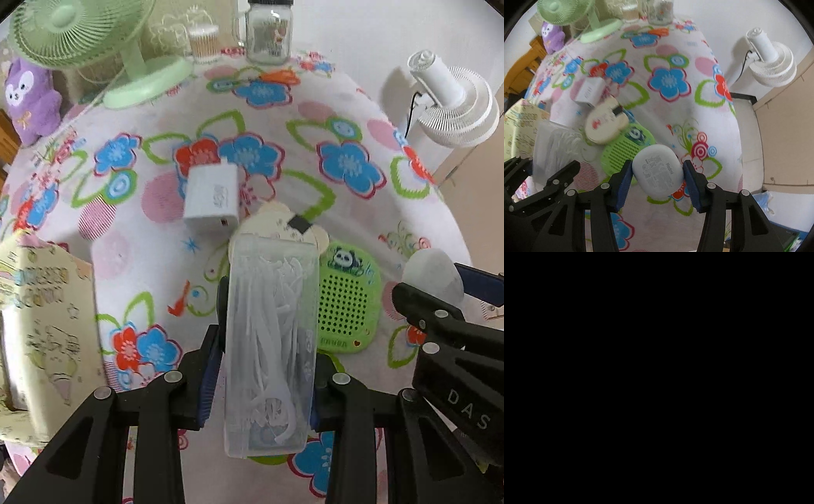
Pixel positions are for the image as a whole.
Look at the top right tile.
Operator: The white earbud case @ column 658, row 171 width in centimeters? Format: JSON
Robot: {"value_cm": 4.3}
